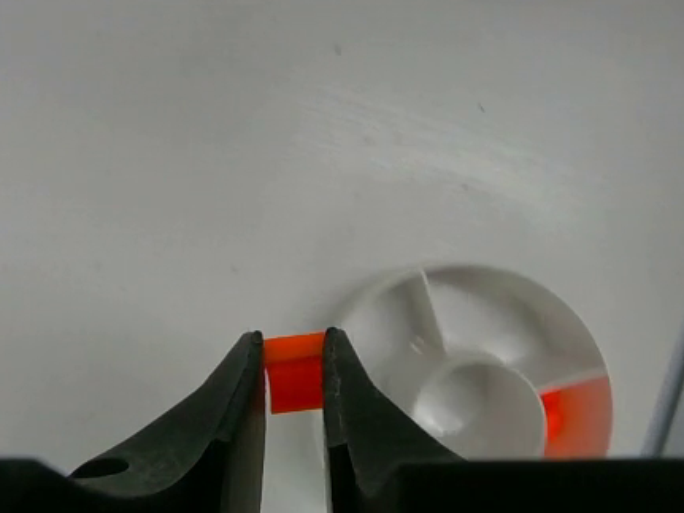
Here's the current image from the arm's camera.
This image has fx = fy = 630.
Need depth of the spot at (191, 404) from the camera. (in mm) 95 mm
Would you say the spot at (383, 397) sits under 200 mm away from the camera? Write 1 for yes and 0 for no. 1
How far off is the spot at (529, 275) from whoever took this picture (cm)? 40.3 cm
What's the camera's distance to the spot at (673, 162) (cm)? 40.6 cm
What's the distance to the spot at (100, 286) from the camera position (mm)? 392 mm
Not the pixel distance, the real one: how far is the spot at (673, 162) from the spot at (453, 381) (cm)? 23.2 cm
